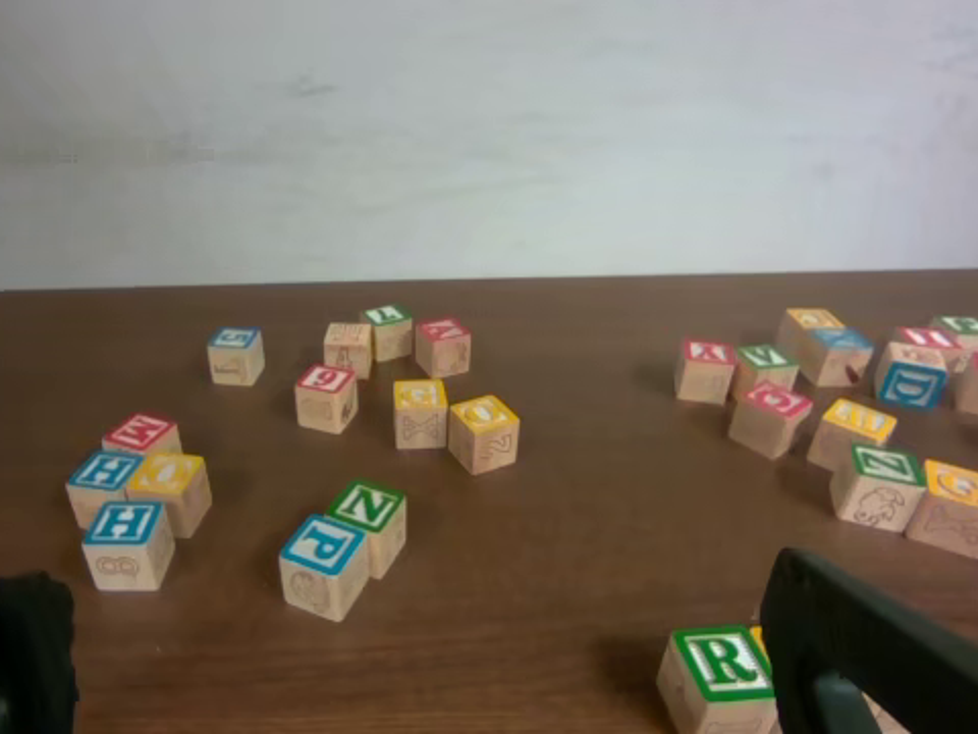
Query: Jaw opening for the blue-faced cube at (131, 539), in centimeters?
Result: 4.1
